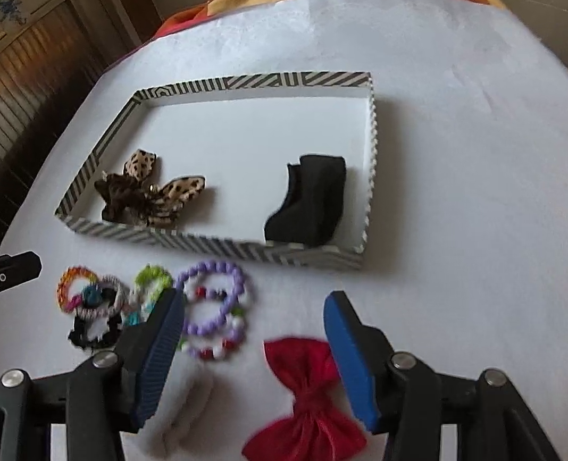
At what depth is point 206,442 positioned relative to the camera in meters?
0.196

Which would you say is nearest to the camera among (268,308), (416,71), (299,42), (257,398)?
(257,398)

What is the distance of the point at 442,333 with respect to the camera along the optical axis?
212mm

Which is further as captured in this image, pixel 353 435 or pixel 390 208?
pixel 390 208

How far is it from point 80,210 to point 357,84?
0.359 metres

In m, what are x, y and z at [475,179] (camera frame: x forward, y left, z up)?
(0.272, -0.185, 0.045)

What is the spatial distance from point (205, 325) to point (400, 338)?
0.148 m

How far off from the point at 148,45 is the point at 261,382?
0.548 meters

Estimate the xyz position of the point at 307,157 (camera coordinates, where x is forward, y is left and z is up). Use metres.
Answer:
(0.294, -0.022, 0.067)

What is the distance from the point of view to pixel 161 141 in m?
0.380

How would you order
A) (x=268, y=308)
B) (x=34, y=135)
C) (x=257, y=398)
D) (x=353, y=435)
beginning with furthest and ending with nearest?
(x=34, y=135) → (x=268, y=308) → (x=257, y=398) → (x=353, y=435)

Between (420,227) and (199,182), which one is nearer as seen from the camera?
(420,227)

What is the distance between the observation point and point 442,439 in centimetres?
17.1

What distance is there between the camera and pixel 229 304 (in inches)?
9.51

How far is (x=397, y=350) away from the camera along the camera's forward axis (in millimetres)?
213

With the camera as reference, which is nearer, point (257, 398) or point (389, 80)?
point (257, 398)

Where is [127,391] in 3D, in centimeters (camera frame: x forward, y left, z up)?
(6.7, 3.8, -4.1)

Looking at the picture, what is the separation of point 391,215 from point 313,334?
12.0 centimetres

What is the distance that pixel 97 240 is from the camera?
314mm

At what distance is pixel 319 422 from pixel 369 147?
0.236 meters

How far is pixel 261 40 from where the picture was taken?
0.413 metres

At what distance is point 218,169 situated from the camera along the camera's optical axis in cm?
33.4

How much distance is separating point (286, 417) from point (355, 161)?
9.11 inches
